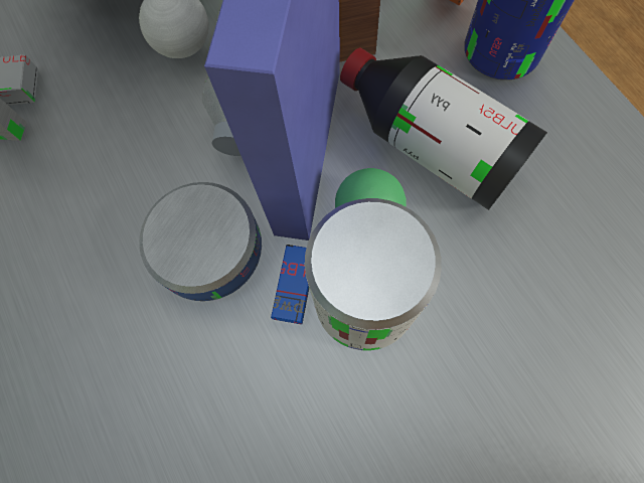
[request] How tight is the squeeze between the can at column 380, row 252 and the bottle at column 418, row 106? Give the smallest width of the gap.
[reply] Approx. 6.7 centimetres
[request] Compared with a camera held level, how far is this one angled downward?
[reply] Approx. 71°
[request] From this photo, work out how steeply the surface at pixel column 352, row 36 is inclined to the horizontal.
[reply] Approx. 90°
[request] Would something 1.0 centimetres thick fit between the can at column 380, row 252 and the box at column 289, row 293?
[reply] No
